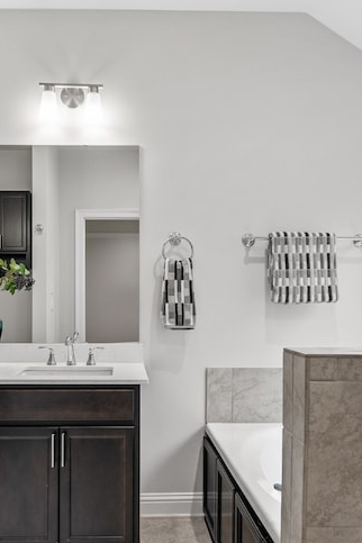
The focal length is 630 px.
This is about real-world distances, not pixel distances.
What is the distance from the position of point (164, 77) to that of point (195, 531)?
2364 mm

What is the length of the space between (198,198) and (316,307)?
864mm

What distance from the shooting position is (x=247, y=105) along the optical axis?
11.3 feet

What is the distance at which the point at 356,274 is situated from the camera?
348 cm

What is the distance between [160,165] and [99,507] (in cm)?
176

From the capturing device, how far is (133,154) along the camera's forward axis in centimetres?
334

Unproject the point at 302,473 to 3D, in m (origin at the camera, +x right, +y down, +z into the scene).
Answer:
(0.25, 0.42, 1.33)

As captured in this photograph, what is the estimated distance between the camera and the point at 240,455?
2.72m

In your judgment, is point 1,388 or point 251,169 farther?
point 251,169

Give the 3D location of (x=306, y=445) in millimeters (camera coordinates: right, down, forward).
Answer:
(259, 364, 1326)

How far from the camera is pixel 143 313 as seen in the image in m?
3.36

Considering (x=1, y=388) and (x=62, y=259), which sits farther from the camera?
(x=62, y=259)

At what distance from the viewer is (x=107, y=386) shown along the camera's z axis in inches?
106

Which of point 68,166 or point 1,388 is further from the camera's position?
point 68,166

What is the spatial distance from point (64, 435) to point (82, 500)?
0.96 feet

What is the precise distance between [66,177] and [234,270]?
3.37 ft

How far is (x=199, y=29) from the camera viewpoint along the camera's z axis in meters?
3.41

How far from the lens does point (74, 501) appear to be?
266cm

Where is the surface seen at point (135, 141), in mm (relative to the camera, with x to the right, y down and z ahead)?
(-249, -698, 3367)

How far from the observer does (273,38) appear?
3.46 metres

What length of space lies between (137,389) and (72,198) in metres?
1.14
